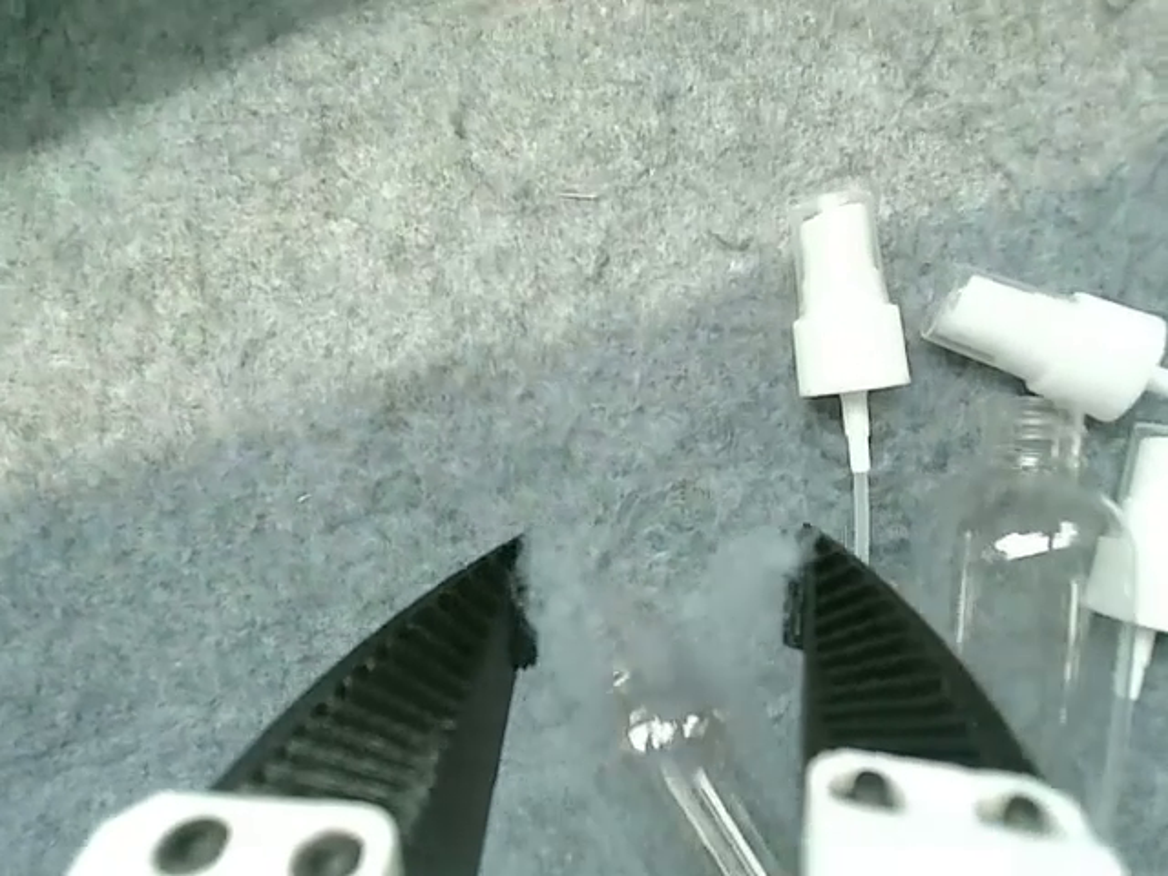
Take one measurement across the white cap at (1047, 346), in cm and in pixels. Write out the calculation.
Actual span ≈ 2.0 cm
Edge pixels: (1033, 391), (1064, 295)
Span in pixels = sqrt((1064 - 1033)^2 + (391 - 295)^2) = 101 px
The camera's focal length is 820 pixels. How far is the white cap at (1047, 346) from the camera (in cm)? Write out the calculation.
Distance = focal length * actual span / span in pixels = 820 * 2.0 / 101 = 16.2 cm
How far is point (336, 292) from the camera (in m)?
0.202
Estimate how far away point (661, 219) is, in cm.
19.2
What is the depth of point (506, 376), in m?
0.199
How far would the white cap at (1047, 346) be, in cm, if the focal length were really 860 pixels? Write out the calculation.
Distance = focal length * actual span / span in pixels = 860 * 2.0 / 101 = 17.0 cm
